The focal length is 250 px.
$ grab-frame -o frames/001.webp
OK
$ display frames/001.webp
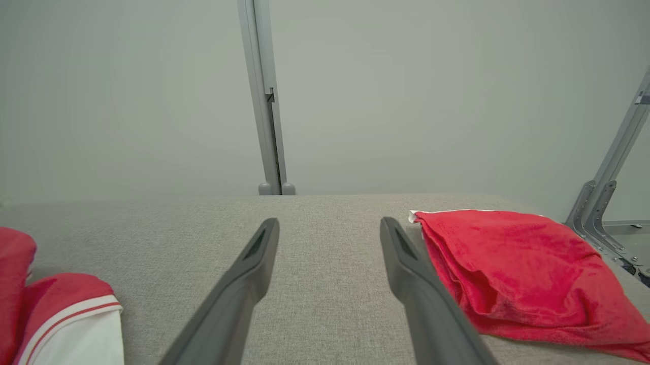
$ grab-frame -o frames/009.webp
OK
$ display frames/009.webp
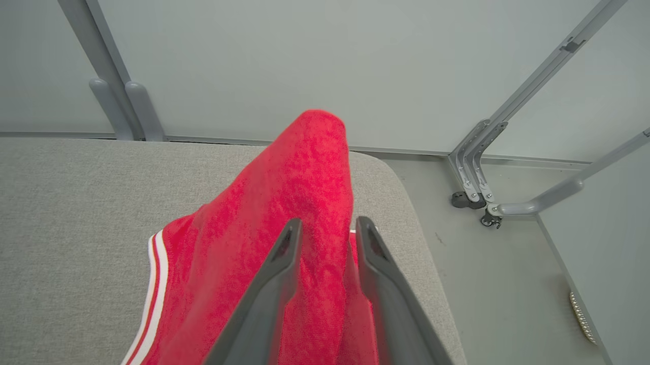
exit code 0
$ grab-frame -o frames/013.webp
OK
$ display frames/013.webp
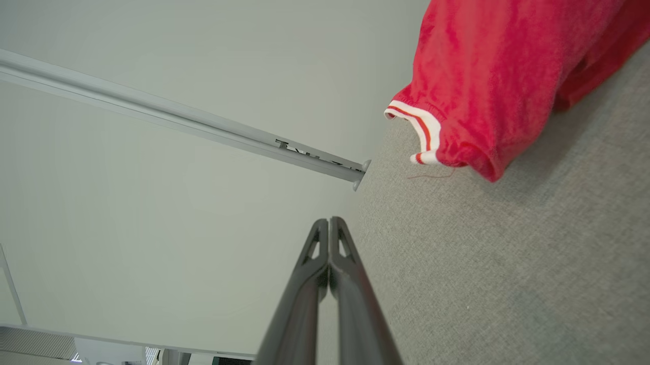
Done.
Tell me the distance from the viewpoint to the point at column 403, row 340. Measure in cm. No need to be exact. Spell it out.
twenty-one centimetres
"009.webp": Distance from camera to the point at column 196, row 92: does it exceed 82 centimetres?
no
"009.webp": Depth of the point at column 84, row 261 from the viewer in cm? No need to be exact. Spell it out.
twenty-two centimetres
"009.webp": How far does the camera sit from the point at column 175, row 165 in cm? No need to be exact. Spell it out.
thirty-one centimetres
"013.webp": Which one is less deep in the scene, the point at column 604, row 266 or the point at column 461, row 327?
the point at column 604, row 266
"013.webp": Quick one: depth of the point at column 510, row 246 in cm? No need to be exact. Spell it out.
fifteen centimetres
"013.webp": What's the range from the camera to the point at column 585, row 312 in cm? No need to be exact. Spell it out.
ten centimetres
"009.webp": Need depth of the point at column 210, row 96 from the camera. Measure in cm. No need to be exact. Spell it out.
fifty-nine centimetres
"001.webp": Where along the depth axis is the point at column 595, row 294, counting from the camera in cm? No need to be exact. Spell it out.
nineteen centimetres
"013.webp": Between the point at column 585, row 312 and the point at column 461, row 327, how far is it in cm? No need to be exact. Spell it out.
seven centimetres
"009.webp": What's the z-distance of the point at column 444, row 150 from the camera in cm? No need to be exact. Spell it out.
eighty-nine centimetres
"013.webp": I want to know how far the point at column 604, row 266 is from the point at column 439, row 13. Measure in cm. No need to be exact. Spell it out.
twenty-two centimetres
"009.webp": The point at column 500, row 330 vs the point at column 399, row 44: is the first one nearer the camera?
no
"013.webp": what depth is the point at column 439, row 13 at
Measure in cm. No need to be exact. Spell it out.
twenty-one centimetres
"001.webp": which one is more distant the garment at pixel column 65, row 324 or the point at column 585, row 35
the point at column 585, row 35
